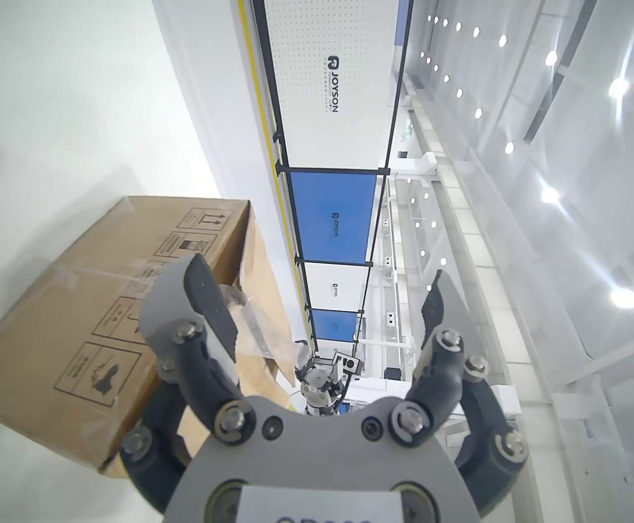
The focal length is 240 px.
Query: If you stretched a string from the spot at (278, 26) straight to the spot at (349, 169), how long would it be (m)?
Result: About 1.277 m.
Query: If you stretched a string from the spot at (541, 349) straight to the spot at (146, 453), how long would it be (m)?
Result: About 8.226 m.
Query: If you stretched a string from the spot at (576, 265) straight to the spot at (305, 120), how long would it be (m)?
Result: About 6.227 m.
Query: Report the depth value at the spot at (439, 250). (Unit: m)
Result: Approximately 7.765 m.
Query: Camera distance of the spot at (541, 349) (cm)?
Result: 569.9 cm or so.
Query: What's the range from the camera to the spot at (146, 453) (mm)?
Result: About 64 mm.
